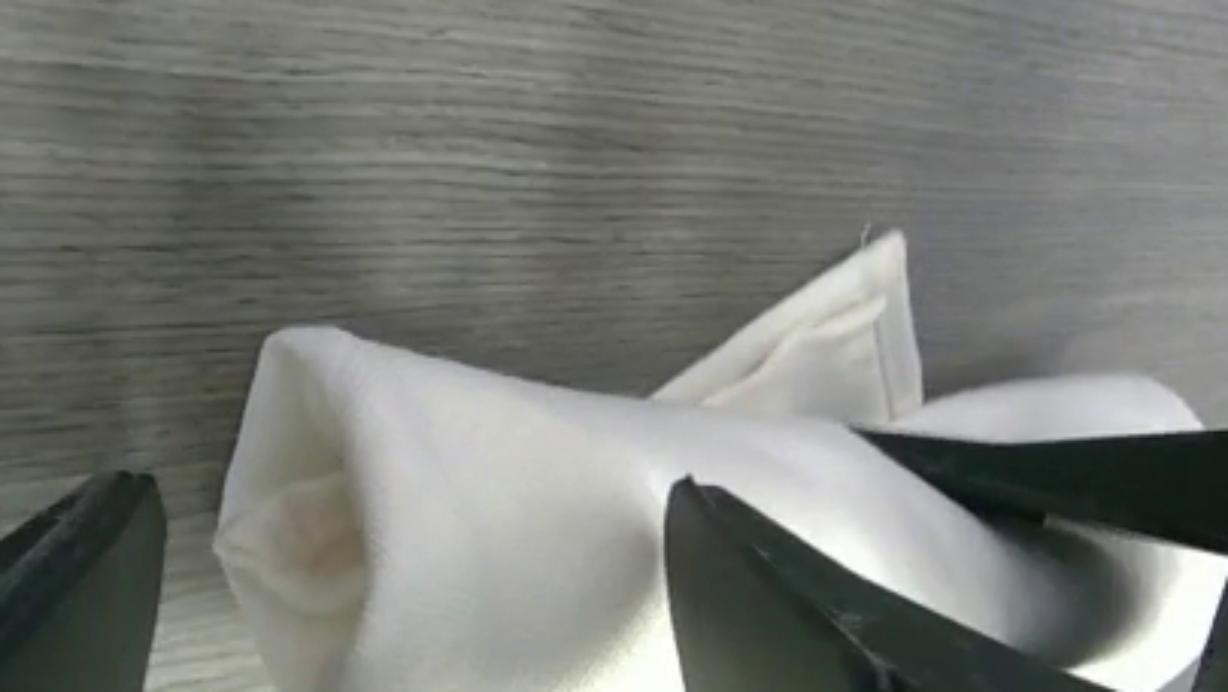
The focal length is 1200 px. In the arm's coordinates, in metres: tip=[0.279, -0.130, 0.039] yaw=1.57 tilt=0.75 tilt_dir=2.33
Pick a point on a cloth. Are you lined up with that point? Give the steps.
Cloth: at (441, 553)
Where the gripper would land, going straight down: (412, 501)
Gap right in the image ≈ -0.003 m
Gap up in the image ≈ -0.002 m
Image right, in the arm's axes = (cos(yaw), sin(yaw)) = (cos(1.57), sin(1.57)) = (0.001, 1.000)
Image up, in the arm's axes = (-sin(yaw), cos(yaw)) = (-1.000, 0.001)
Move = gap right · image right + gap up · image up = -0.003 · (0.001, 1.000) + (-0.002) · (-1.000, 0.001) = (0.002, -0.003) m
New position = tip + move = (0.279, -0.130) + (0.002, -0.003) = (0.281, -0.133) m
Length of the move = √(0.002² + (-0.003)²) = 0.004 m
Lined up (within 0.02 m)? 0.004 < 0.02, so yes
